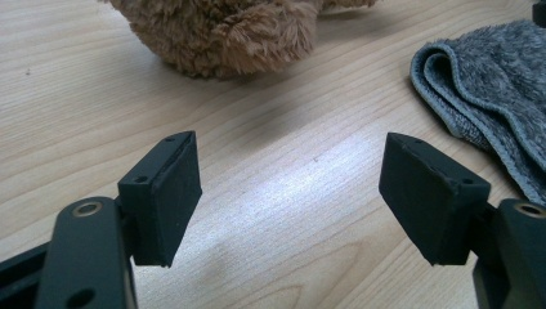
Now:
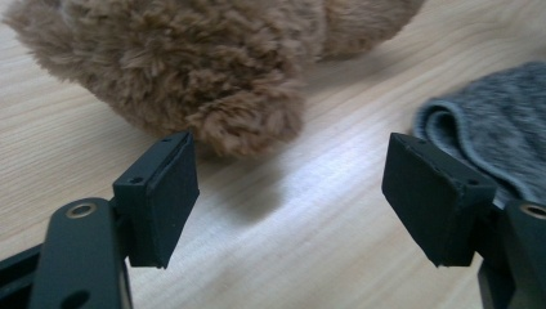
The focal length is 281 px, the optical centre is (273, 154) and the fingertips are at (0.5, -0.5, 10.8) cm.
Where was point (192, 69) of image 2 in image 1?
out of view
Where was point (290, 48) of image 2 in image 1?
out of view
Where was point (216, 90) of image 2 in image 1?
[241, 3]
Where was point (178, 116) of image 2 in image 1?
[204, 31]
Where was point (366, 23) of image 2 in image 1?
out of view
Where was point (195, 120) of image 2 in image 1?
[221, 29]
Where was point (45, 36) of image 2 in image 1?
out of view
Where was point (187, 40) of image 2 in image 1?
out of view
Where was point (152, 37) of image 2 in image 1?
out of view
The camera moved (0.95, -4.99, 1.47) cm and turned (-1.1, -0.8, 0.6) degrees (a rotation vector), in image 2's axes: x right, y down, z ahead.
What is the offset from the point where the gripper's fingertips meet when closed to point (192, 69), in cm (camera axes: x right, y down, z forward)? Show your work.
Same point in image 1: out of view, so can't triangulate
Estimated depth ≈ 12.0 cm
Right of the camera = (x - centre x) × depth / focal length = (192 - 273) × 12.0 / 281 = -3.5 cm
Down from the camera = (y - centre y) × depth / focal length = (69 - 154) × 12.0 / 281 = -3.6 cm
From the fingertips = (right, down, depth) - fingertips = (-3.5, -3.6, 12.0) - (0.5, -0.5, 10.8) = (-4.0, -3.1, 1.2) cm
Between the fingers? no
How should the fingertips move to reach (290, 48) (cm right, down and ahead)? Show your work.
Same point in image 1: out of view, so can't triangulate
Estimated depth ≈ 12.4 cm
Right of the camera = (x - centre x) × depth / focal length = (290 - 273) × 12.4 / 281 = 0.8 cm
Down from the camera = (y - centre y) × depth / focal length = (48 - 154) × 12.4 / 281 = -4.7 cm
From the fingertips = (right, down, depth) - fingertips = (0.8, -4.7, 12.4) - (0.5, -0.5, 10.8) = (0.3, -4.2, 1.6) cm
Between the fingers? no
